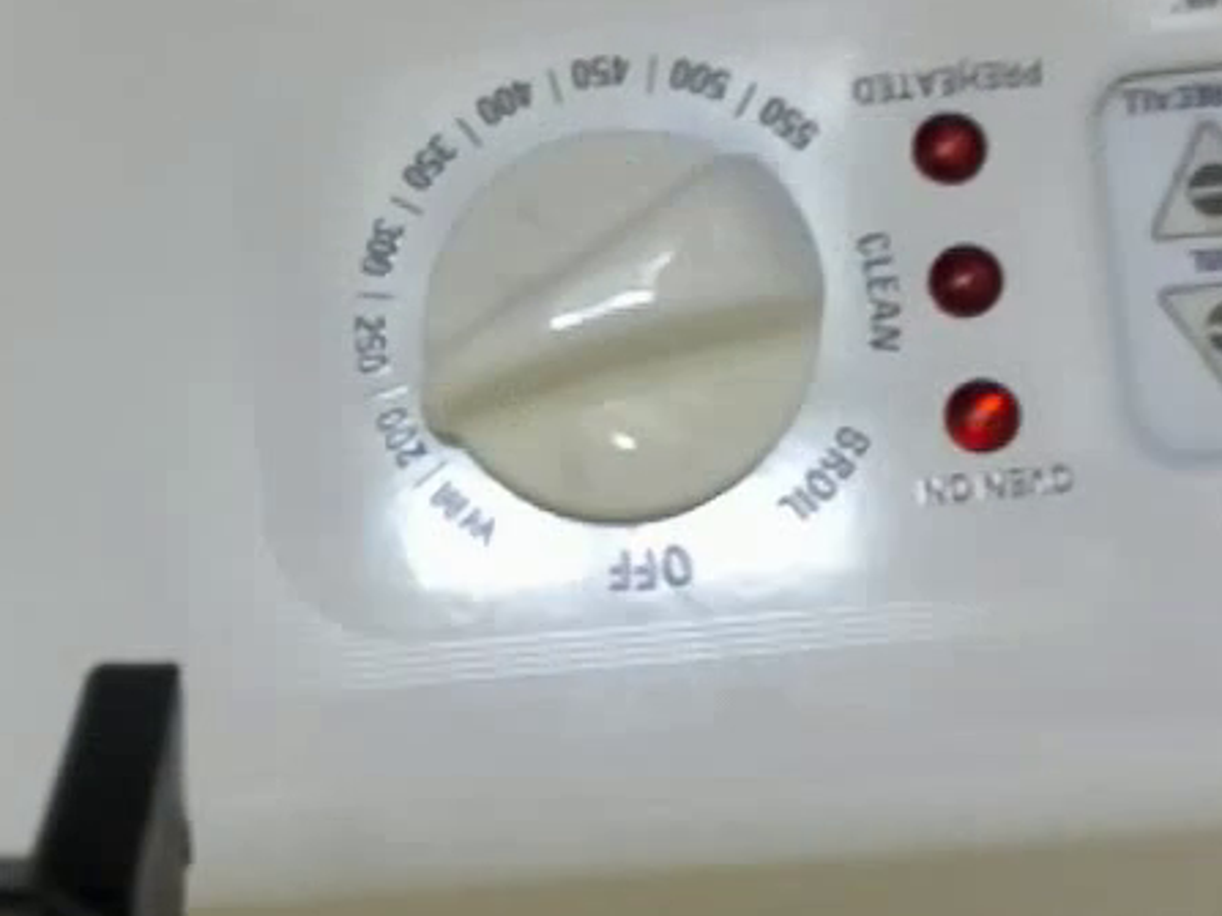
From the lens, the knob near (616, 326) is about 25.8 cm away.
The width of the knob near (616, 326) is 5.0 cm.
